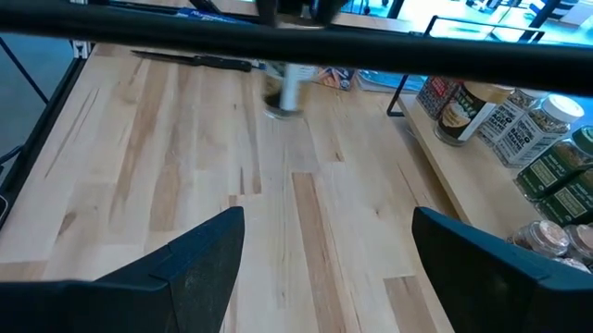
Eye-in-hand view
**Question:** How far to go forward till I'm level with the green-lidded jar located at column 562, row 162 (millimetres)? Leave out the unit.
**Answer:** 257

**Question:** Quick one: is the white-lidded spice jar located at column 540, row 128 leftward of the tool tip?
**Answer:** no

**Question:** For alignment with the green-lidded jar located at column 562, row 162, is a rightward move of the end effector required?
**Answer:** yes

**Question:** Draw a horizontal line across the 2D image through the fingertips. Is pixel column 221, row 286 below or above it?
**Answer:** below

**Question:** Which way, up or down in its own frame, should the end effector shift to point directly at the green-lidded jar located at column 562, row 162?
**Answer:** down

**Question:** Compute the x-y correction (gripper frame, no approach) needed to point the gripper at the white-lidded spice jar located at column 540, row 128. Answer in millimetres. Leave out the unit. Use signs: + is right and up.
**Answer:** [311, -34]

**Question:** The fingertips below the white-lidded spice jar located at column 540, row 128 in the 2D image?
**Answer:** yes

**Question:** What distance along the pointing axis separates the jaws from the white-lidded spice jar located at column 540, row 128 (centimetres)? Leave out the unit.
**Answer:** 30.0

